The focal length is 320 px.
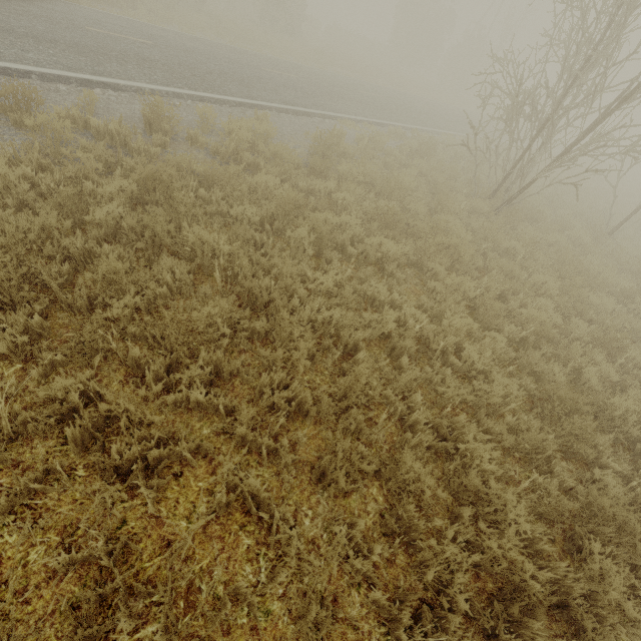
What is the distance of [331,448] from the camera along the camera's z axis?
2869 millimetres

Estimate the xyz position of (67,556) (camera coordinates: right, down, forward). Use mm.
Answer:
(-1615, 1506, 2047)

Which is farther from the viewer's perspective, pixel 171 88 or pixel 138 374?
pixel 171 88

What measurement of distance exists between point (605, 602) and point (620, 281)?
338 inches

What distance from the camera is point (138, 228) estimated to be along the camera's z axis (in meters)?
4.06

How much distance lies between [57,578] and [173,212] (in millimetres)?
4120

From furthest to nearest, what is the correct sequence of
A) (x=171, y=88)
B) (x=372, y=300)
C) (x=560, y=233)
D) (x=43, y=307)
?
(x=560, y=233)
(x=171, y=88)
(x=372, y=300)
(x=43, y=307)

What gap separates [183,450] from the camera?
8.89 feet

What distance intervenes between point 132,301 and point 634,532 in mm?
5405

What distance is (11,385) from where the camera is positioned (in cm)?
279

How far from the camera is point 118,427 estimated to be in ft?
9.29

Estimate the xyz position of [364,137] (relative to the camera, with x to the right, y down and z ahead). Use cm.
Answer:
(144, -606, 1062)

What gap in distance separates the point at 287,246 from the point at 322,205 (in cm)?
128

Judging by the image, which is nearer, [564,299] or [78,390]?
[78,390]

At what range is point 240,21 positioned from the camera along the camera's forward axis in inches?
759

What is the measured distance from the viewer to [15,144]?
4.82 meters

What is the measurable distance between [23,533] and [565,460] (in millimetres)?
5638

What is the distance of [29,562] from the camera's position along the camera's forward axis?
6.95ft

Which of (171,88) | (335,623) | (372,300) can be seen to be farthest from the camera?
(171,88)

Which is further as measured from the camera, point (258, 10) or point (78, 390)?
point (258, 10)

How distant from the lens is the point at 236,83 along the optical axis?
33.3ft

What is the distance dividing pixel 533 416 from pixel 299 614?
12.3 ft
